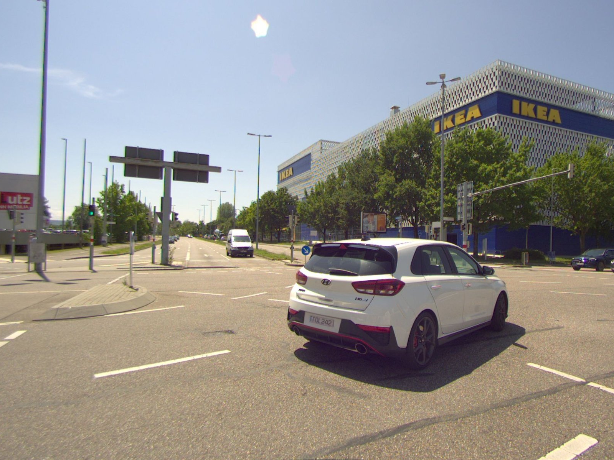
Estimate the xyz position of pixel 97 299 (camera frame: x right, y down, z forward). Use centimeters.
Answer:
(-391, 126, 733)

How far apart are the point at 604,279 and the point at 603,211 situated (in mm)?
37538

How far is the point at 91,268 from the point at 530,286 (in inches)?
709

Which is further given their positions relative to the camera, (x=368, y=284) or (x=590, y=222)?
(x=590, y=222)

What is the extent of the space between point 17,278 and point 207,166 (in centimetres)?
1261

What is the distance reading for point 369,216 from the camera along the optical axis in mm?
51607

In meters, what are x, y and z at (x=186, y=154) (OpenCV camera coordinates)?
(-7.48, -4.56, 24.16)

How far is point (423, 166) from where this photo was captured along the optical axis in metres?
50.8

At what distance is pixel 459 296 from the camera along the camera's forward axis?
4.93 metres

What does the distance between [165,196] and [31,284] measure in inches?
482

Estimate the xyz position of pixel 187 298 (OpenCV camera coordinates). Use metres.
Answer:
(-2.72, 1.52, 8.83)

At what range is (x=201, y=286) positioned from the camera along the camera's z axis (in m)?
11.2

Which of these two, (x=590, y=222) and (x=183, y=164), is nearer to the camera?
(x=183, y=164)

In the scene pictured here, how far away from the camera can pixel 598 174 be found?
39.3 meters

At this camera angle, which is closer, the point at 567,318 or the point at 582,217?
the point at 567,318

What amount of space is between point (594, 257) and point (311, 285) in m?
29.5

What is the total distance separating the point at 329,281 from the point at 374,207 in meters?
61.7

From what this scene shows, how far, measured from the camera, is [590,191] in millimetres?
37458

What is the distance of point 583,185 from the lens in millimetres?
37988

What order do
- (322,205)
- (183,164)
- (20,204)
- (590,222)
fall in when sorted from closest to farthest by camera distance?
(183,164) < (20,204) < (590,222) < (322,205)

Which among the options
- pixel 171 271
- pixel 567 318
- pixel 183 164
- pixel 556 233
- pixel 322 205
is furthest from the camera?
pixel 322 205

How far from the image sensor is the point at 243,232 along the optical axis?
33.4m

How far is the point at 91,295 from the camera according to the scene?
782cm
